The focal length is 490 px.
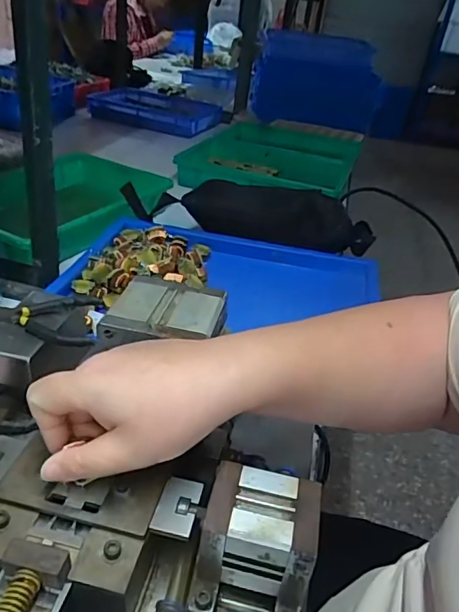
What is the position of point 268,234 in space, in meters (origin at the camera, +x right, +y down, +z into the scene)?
(0.064, -0.115, 0.810)

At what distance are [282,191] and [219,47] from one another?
7.040ft

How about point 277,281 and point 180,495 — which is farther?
point 277,281

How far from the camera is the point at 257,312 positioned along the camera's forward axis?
864mm

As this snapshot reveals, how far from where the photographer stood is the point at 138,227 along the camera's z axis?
0.826 m

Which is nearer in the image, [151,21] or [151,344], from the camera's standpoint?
[151,344]

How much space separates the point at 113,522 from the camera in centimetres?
28.9

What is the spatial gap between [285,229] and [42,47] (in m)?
0.446

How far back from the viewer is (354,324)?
356 millimetres

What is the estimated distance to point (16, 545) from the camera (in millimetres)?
262

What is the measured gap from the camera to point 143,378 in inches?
10.93

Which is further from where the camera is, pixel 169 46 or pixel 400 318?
pixel 169 46

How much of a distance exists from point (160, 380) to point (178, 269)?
41.5 centimetres

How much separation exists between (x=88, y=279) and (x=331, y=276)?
0.382 meters

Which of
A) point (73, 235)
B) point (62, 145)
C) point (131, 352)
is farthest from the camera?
point (62, 145)

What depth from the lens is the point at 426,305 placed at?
15.08 inches

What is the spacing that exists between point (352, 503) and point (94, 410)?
1151 mm

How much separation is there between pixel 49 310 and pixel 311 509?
301mm

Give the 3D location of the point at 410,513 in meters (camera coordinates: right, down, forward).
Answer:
(0.466, 0.536, 1.260)

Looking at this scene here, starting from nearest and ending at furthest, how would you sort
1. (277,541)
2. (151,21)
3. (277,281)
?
(277,541)
(277,281)
(151,21)

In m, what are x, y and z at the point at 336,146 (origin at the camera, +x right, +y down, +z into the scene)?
(0.302, -0.447, 1.416)

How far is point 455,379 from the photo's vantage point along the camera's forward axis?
34.8 cm

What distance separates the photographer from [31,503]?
295mm
